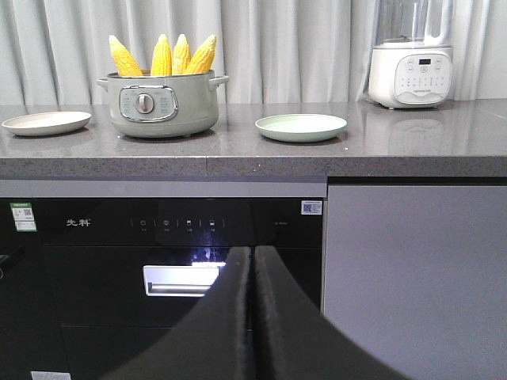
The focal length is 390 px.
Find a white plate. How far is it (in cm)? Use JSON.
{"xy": [74, 122], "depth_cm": 93.3}
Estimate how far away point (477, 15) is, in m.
1.171
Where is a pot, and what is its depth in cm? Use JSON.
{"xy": [171, 106], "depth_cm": 80.4}
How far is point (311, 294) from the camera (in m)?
0.833
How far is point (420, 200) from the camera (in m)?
0.734
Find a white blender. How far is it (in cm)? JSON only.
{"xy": [410, 71], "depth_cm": 105.2}
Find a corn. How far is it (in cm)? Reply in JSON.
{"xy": [127, 66], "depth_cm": 89.4}
